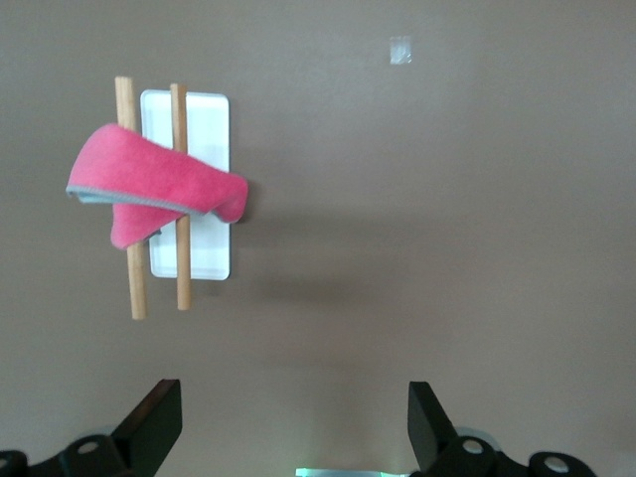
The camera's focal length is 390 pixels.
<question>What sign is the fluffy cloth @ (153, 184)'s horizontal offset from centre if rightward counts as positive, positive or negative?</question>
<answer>negative</answer>
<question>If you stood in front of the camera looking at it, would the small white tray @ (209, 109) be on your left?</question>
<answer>no</answer>
